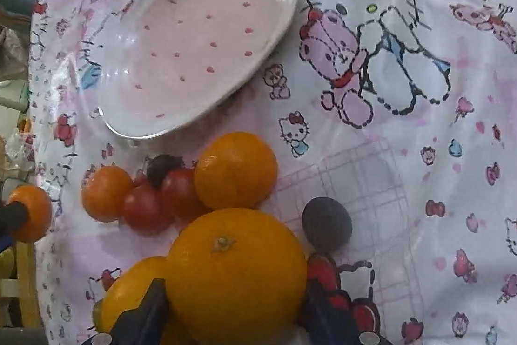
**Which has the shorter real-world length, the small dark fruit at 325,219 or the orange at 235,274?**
small dark fruit

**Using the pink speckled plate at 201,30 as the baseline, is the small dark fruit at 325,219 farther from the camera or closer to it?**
closer

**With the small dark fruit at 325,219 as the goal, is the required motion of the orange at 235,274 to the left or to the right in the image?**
right

